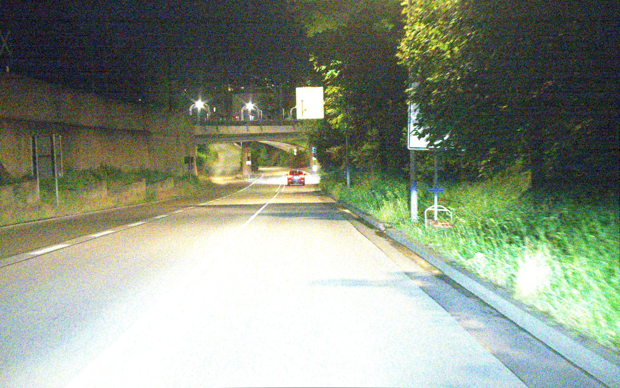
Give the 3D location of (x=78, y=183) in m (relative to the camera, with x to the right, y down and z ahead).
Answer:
(-10.10, -0.28, 48.67)

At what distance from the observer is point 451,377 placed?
8.43m

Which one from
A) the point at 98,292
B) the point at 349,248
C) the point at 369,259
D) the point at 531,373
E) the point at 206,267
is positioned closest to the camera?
the point at 531,373

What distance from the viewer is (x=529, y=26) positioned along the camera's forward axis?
17751mm

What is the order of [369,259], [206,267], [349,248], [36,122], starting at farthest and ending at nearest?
1. [36,122]
2. [349,248]
3. [369,259]
4. [206,267]

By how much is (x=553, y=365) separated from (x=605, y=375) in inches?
33.1

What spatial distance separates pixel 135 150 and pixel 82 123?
16760 mm

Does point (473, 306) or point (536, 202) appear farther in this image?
point (536, 202)

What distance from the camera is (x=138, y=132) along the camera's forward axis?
7899 cm

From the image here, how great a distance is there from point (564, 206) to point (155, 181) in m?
52.6

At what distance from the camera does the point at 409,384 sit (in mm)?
8131

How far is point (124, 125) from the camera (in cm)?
7472

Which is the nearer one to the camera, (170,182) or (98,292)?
(98,292)

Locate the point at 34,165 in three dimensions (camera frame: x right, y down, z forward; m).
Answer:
(-12.09, -1.10, 48.88)

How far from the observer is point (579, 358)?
28.9ft

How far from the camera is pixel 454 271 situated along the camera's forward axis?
16250 mm

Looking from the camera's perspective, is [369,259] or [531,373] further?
[369,259]

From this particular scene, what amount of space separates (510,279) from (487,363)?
406cm

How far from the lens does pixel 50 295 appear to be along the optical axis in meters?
14.1

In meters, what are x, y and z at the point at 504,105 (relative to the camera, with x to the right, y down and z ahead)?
(3.14, -1.34, 17.69)

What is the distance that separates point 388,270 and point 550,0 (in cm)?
526

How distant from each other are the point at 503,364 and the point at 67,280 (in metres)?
8.49

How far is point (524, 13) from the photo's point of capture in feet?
53.5
